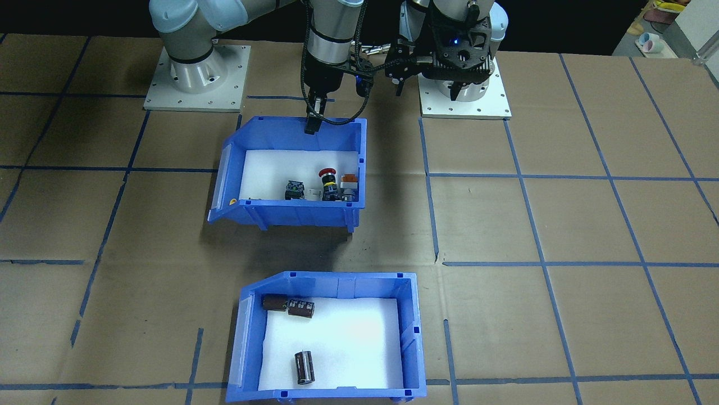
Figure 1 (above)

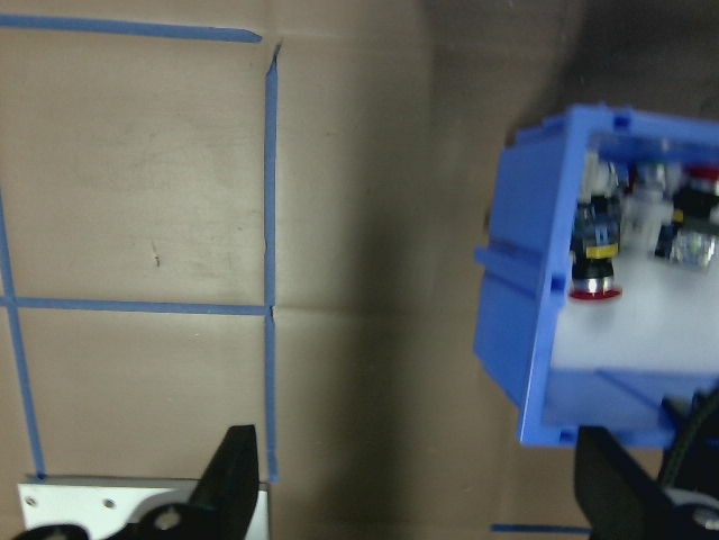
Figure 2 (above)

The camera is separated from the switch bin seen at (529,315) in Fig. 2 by 33.0 cm.
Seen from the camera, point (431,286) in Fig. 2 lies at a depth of 48.2 cm.
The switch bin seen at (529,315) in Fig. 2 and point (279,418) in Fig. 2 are 29.4 cm apart.
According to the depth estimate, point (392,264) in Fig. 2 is 47.6 cm from the camera.
